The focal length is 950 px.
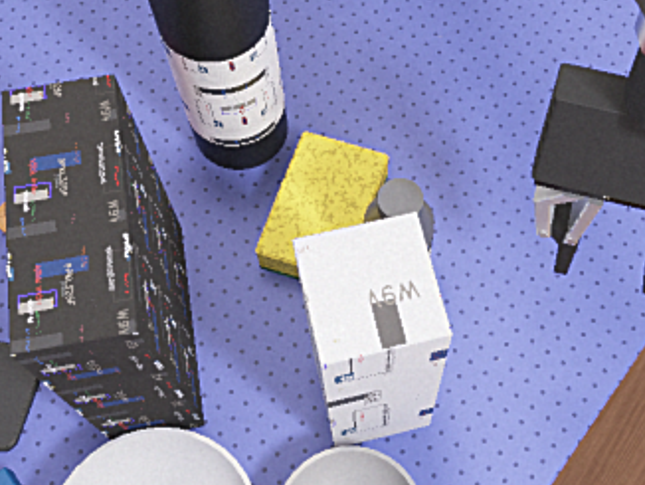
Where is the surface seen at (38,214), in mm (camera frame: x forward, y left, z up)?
(514, 149, 15)

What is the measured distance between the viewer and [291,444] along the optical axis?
0.674 meters

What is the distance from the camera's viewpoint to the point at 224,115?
2.251ft

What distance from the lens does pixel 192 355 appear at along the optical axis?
682 mm

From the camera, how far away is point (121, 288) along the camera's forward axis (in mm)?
496

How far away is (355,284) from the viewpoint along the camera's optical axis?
496mm

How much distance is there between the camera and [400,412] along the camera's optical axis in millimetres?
617

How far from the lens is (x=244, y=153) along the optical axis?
0.739 m

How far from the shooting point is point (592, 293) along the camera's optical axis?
2.320ft

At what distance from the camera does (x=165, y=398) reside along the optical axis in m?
0.602
